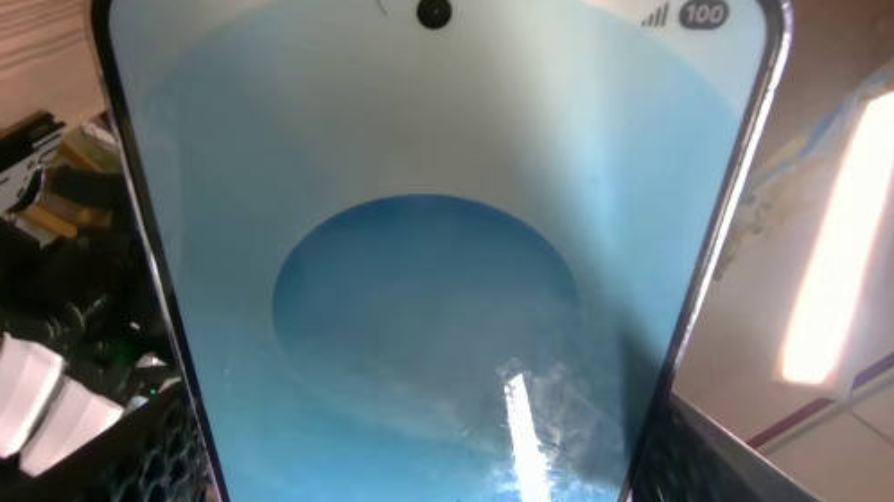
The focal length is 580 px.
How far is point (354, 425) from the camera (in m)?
0.086
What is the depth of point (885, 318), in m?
2.196
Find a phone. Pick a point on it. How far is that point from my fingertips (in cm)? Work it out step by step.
Where the fingertips would meet: pixel (417, 411), depth ≈ 9.5 cm
Phone: pixel (440, 129), depth ≈ 6.6 cm
Ahead = object depth − fingertip depth = 6.6 − 9.5 = -2.9 cm
Right of the fingertips ≈ 0.3 cm
Down from the fingertips ≈ -4.2 cm
Distance = √(ahead² + right² + down²) = √((-2.9)² + 0.3² + (-4.2)²) = 5.1 cm
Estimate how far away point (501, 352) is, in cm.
8.0
